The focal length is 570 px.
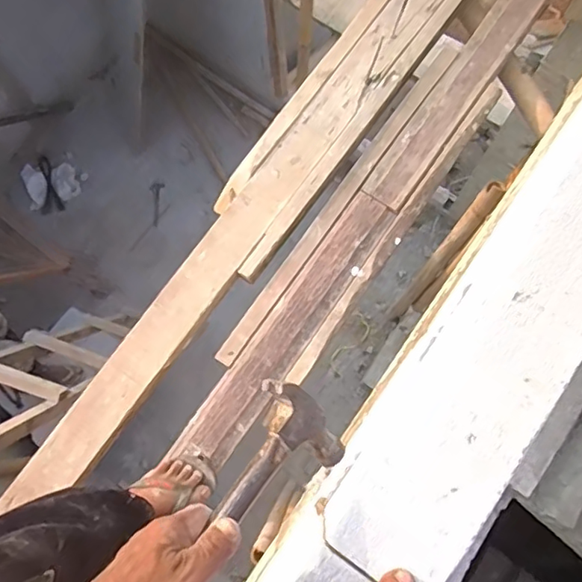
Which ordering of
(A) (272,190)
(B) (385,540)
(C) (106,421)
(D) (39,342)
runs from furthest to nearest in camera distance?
1. (D) (39,342)
2. (A) (272,190)
3. (C) (106,421)
4. (B) (385,540)

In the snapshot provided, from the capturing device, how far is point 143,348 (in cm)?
114.4

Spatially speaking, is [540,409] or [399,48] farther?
[399,48]

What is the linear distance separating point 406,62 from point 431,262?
112.4cm

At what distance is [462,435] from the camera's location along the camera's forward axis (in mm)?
484

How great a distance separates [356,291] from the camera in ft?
3.846

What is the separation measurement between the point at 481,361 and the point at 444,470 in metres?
0.098

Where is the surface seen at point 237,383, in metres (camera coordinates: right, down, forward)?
(-0.106, 0.185, 1.132)

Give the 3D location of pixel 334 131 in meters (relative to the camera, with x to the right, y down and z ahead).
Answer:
(0.095, -0.349, 1.237)

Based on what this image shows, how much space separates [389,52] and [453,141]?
0.259 metres

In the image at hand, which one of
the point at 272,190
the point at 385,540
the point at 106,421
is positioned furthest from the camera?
the point at 272,190

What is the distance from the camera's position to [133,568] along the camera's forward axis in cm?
36.6

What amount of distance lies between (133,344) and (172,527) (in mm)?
786

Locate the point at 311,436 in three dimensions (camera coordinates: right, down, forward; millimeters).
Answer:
(18, 122, 476)

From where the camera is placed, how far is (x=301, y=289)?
1176mm

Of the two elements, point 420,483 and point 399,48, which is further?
point 399,48

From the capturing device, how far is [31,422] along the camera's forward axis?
5.452ft

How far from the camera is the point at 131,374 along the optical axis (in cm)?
112.2

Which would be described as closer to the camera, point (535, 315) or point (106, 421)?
point (535, 315)

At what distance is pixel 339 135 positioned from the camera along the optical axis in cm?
123.2

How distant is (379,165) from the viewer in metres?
1.235

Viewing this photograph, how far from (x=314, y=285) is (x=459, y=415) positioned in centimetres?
70.7

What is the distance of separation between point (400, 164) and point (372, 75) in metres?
0.222
